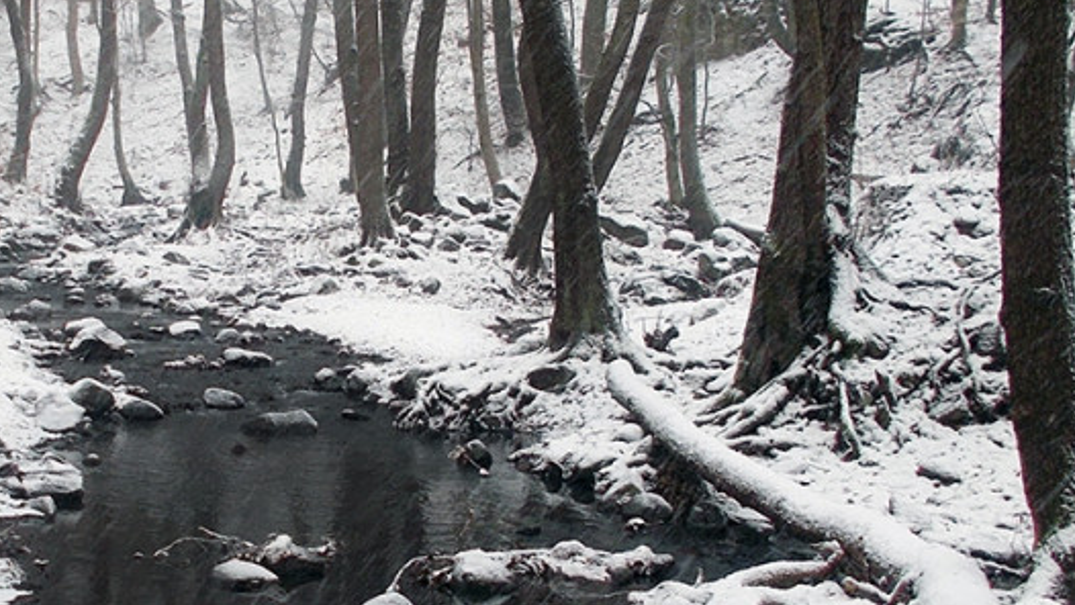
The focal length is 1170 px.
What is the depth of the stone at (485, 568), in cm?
629.3
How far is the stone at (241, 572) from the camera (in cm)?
620.7
